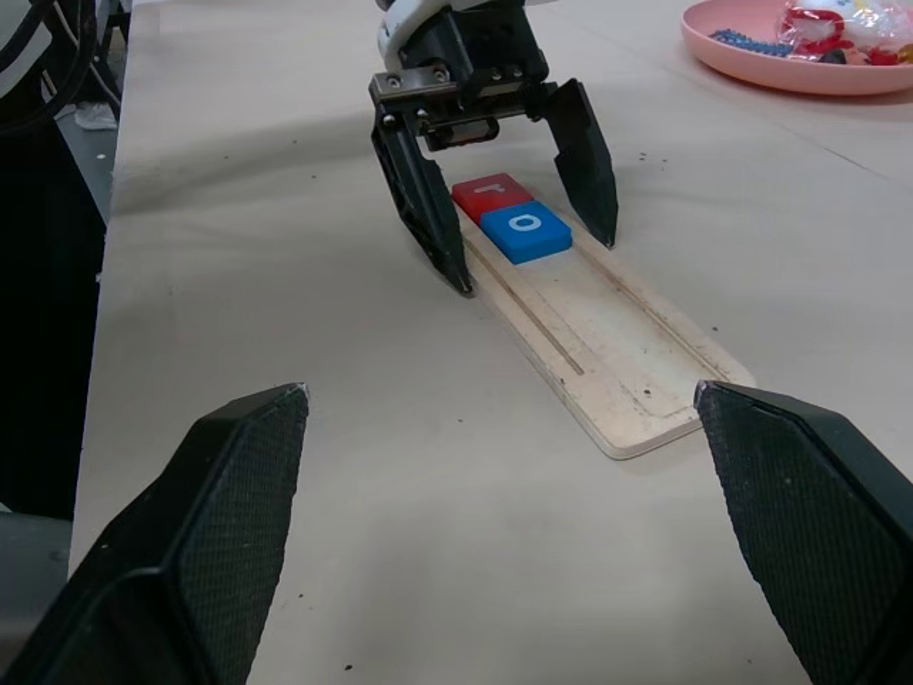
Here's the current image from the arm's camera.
The estimated width of the blue block is 3.3 centimetres.
